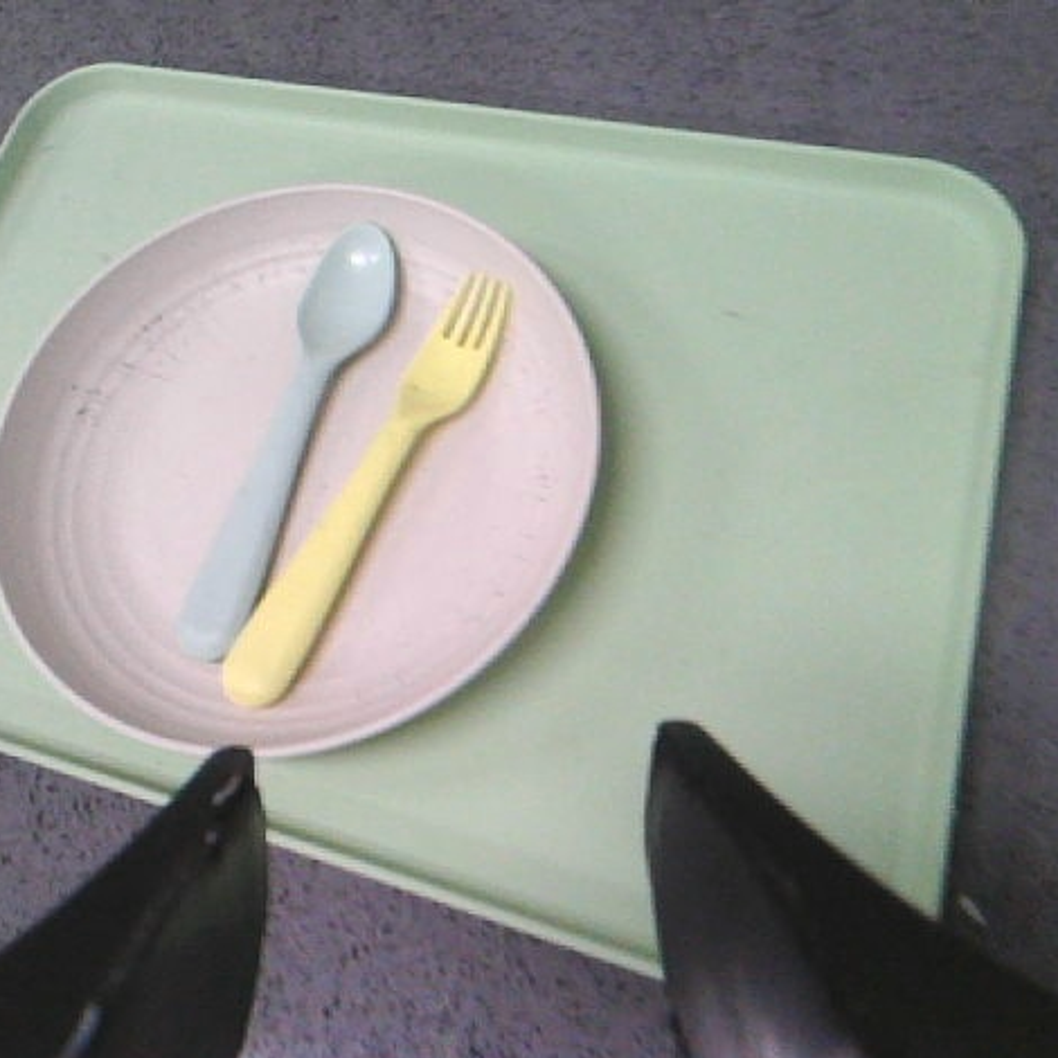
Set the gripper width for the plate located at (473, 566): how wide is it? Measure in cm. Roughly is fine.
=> Around 19 cm, I'd say.
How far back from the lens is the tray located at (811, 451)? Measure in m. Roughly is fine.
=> 0.34 m.
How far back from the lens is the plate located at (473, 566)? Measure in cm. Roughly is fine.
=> It's about 35 cm away.
